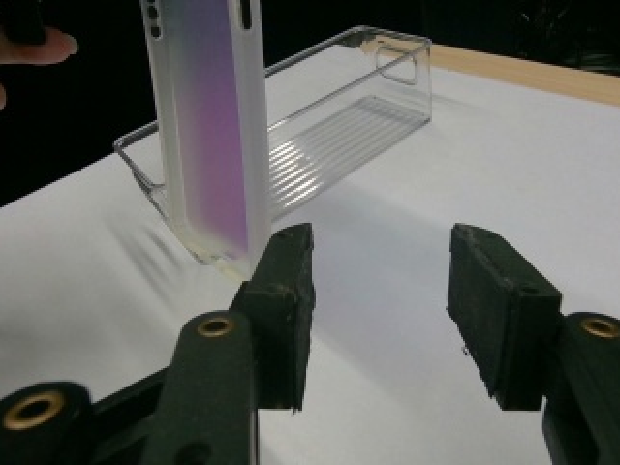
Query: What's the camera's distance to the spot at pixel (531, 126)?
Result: about 34.6 cm
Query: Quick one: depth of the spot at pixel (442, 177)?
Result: about 32.5 cm
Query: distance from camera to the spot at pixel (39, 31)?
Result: about 20.6 cm
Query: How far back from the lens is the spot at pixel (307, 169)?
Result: about 37.1 cm
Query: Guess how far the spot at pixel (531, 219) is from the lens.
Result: about 27.1 cm
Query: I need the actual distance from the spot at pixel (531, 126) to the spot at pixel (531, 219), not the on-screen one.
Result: about 11.9 cm
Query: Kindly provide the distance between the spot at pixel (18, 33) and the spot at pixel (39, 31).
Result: about 0.9 cm
